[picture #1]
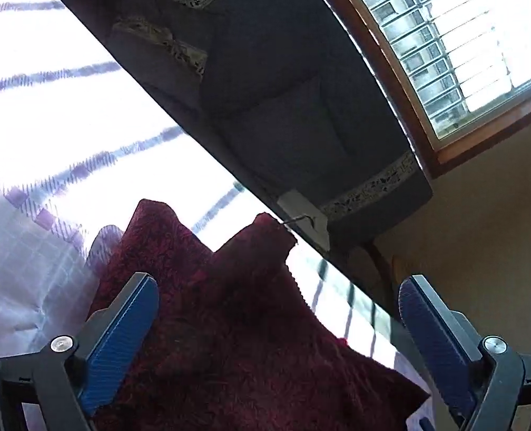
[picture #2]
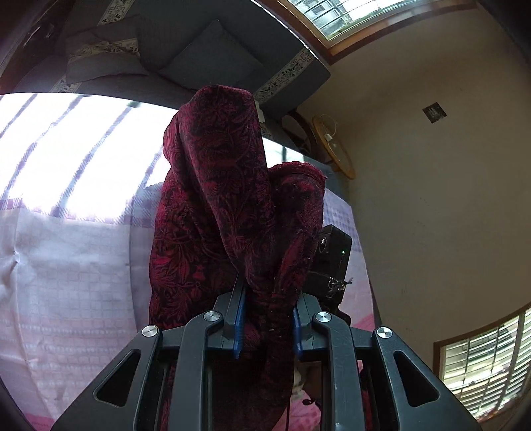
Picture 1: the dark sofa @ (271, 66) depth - 1008 mm
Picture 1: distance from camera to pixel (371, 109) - 1127 mm
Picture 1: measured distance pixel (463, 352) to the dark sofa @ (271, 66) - 1082 mm
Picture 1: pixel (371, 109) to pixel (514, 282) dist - 1401 mm
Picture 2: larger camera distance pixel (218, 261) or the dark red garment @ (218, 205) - pixel (218, 261)
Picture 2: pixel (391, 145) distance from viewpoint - 1447 mm
